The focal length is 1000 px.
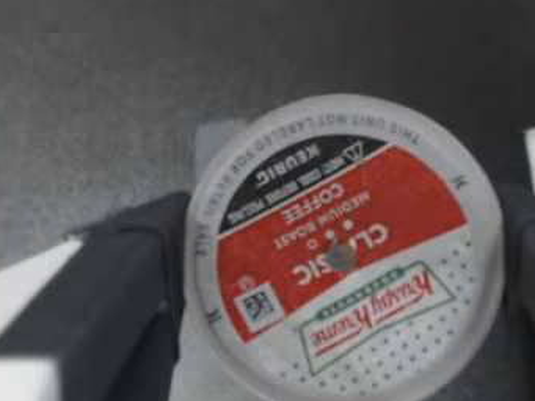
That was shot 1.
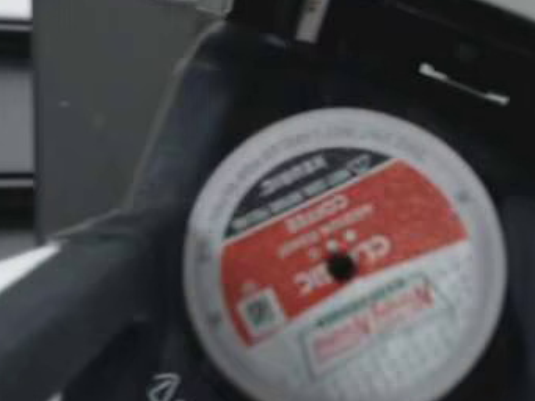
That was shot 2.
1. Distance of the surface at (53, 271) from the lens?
0.093 meters
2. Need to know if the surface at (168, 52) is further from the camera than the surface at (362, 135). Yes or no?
yes
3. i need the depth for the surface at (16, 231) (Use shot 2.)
0.567 meters
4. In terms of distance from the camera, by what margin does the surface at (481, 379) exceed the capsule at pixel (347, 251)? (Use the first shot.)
0.170 meters
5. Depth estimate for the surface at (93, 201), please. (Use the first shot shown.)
0.352 meters
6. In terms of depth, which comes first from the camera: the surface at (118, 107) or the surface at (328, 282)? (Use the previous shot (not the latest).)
the surface at (328, 282)
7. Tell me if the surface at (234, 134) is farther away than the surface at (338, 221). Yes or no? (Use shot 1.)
yes
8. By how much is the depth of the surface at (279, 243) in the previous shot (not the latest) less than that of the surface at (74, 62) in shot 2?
0.149 meters
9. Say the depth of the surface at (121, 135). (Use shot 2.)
0.274 meters
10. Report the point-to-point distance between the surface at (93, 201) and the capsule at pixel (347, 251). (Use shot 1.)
0.244 meters
